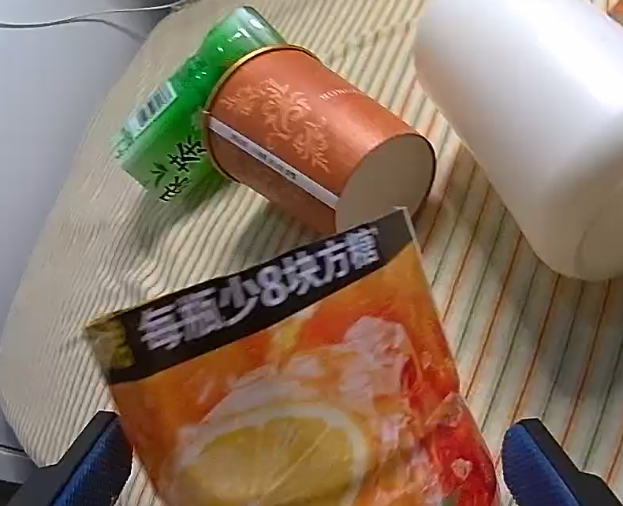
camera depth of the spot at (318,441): 73 millimetres
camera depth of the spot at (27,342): 364 millimetres
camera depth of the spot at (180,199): 295 millimetres
